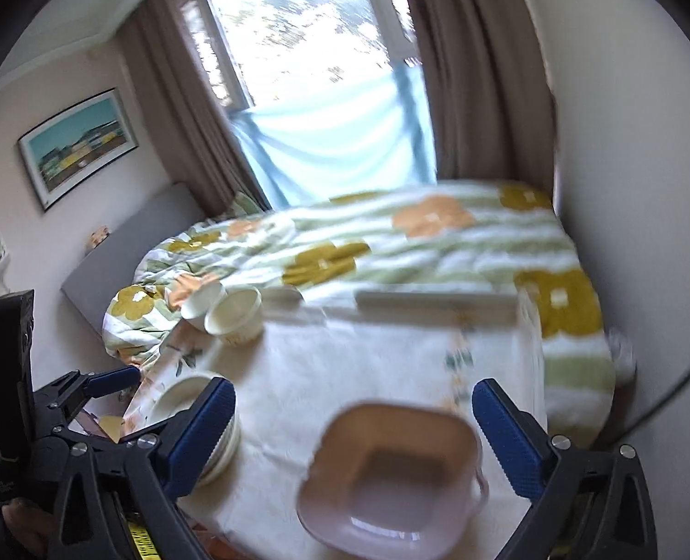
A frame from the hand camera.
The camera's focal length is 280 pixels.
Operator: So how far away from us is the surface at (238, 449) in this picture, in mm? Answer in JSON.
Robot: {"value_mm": 296}
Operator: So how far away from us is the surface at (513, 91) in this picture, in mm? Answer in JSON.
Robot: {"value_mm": 806}
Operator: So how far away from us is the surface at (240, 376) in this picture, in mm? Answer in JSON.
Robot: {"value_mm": 399}
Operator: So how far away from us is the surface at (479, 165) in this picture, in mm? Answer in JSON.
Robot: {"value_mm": 1100}
